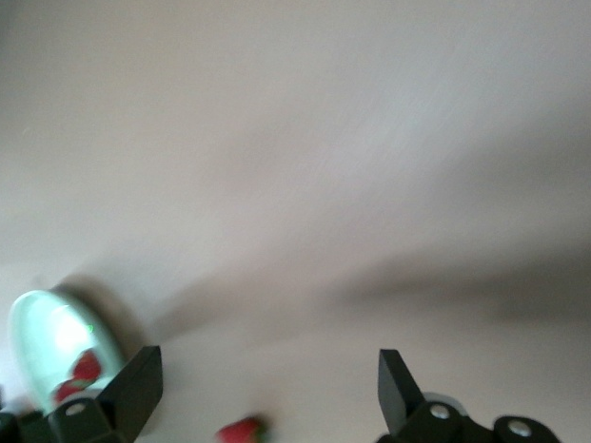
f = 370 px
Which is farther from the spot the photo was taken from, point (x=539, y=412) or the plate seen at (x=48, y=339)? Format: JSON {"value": "plate seen at (x=48, y=339)"}
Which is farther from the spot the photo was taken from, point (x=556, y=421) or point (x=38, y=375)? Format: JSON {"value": "point (x=38, y=375)"}
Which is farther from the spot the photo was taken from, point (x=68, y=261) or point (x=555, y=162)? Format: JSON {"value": "point (x=68, y=261)"}
